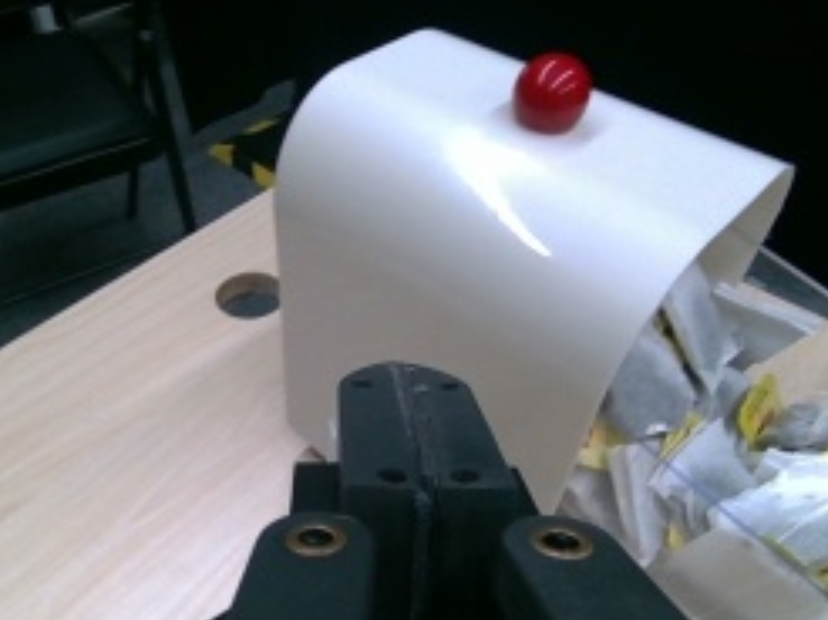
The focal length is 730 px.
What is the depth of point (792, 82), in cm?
117.6
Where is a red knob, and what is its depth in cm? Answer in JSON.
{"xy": [557, 82], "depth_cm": 24.1}
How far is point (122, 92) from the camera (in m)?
1.169
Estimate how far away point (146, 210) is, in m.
1.625
